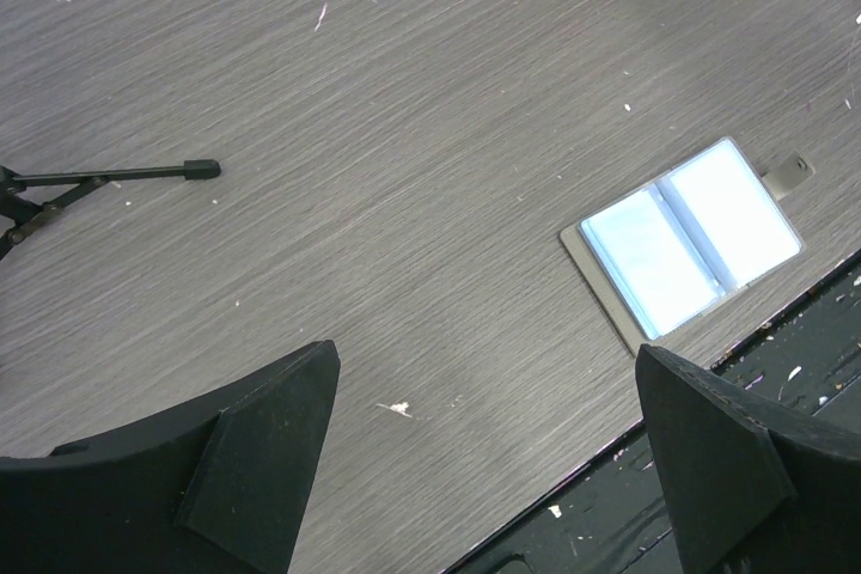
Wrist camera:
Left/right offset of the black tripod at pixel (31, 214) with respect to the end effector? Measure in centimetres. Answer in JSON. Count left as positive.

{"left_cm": 28.5}

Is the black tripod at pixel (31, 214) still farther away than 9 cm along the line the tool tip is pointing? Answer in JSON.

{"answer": true}

